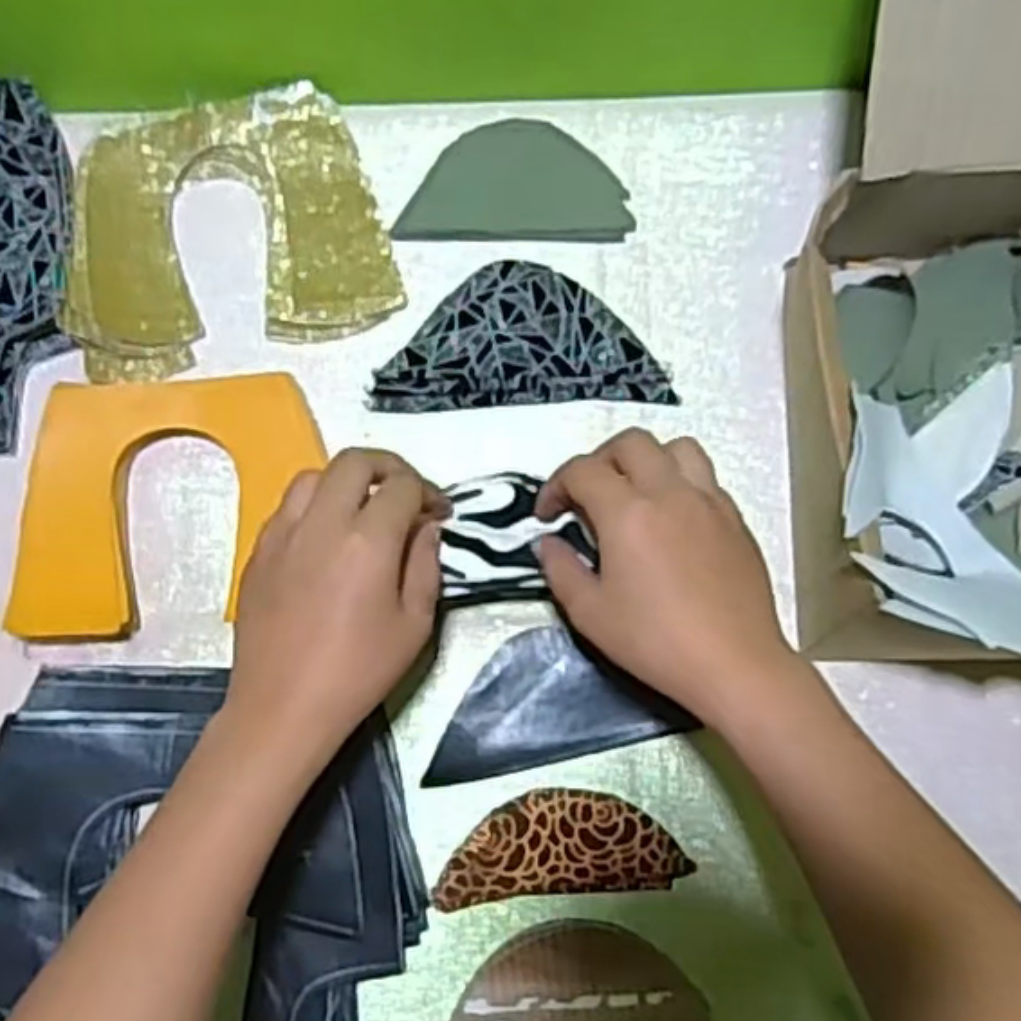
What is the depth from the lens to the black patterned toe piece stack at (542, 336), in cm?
57.6
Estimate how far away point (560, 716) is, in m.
0.544
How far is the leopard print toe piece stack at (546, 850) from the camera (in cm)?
53.2
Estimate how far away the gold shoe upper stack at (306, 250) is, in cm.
58.2
